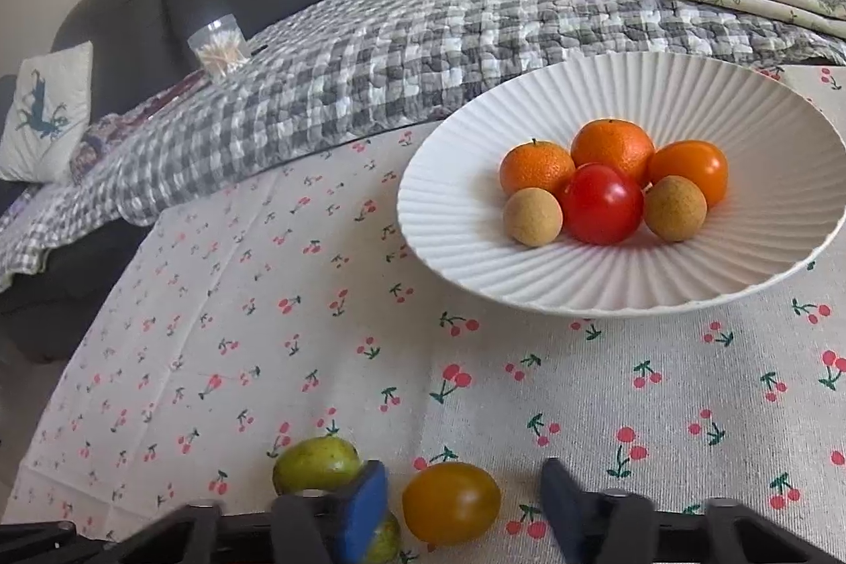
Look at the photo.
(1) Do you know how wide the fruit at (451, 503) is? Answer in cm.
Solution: 3.2 cm
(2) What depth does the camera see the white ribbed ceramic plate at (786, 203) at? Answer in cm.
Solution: 17.1 cm
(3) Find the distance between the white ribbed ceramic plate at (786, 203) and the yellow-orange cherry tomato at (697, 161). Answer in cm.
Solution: 4.4 cm
